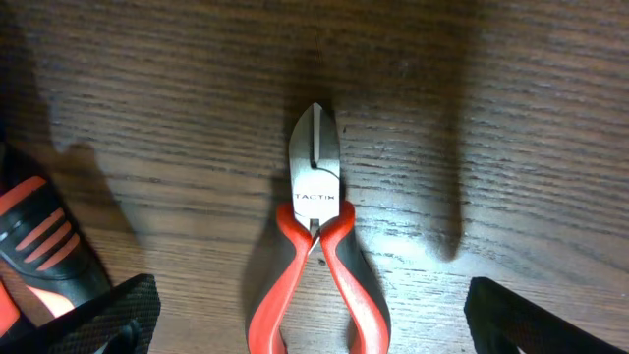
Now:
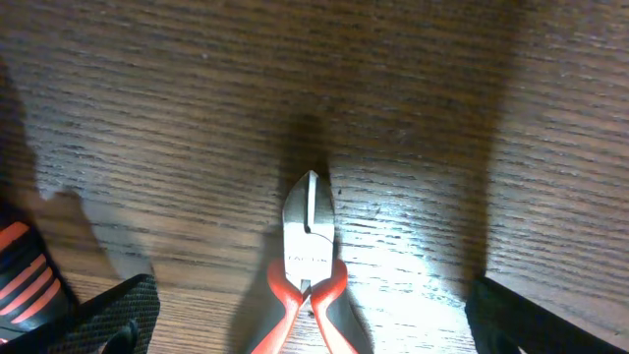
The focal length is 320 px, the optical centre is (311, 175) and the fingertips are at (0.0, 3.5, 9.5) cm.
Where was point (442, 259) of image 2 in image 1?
[449, 198]
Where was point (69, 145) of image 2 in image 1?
[79, 94]
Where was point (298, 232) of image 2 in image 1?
[304, 168]
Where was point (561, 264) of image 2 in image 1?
[570, 199]
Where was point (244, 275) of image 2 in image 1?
[254, 224]
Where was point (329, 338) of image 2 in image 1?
[341, 281]
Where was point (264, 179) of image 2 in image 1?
[270, 120]
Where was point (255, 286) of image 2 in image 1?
[265, 235]
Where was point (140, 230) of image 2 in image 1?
[151, 180]
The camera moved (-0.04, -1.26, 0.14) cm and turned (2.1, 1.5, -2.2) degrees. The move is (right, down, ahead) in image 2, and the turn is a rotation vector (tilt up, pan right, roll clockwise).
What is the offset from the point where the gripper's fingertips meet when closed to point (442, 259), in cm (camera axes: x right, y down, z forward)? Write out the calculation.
Match in image 1: (449, 198)
Lens distortion: small
Without the rotation = (449, 198) rotated by (-2.1, -1.5, 2.2) degrees = (438, 215)
Shift in y = 215 - 259 = -44 px
Pixels from centre = 215 - 175 = 40 px
Depth = (focal length · move down - pixels from centre · move ahead) / shift = (320 · (-1.26) - 40 · 0.14) / (-44) = (-403.2 - 5.6) / (-44) = -408.8 / (-44) = 9.3 cm
Right of the camera = (x - centre x) · depth / focal length = (442 - 311) · 9.3 / 320 = 3.8 cm
Down from the camera = (y - centre y) · depth / focal length = (259 - 175) · 9.3 / 320 = 2.4 cm
Offset = (right, down, depth) - fingertips = (3.8, 2.4, 9.3) - (0.0, 3.5, 9.5) = (3.8, -1.1, -0.2) cm
Would closing now pinch that exact spot? maybe
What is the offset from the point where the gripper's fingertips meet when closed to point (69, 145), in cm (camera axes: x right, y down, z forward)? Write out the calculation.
Match in image 1: (79, 94)
Lens distortion: small
Without the rotation = (79, 94) rotated by (-2.1, -1.5, 2.2) degrees = (71, 96)
Shift in y = 96 - 145 = -49 px
Pixels from centre = 96 - 175 = -79 px
Depth = (focal length · move down - pixels from centre · move ahead) / shift = (320 · (-1.26) - (-79) · 0.14) / (-49) = (-403.2 - (-11.06)) / (-49) = -392.14 / (-49) = 8.0 cm
Right of the camera = (x - centre x) · depth / focal length = (69 - 311) · 8.0 / 320 = -6.0 cm
Down from the camera = (y - centre y) · depth / focal length = (145 - 175) · 8.0 / 320 = -0.8 cm
Offset = (right, down, depth) - fingertips = (-6.0, -0.8, 8.0) - (0.0, 3.5, 9.5) = (-6.0, -4.3, -1.5) cm
Would closing now pinch that exact spot? no
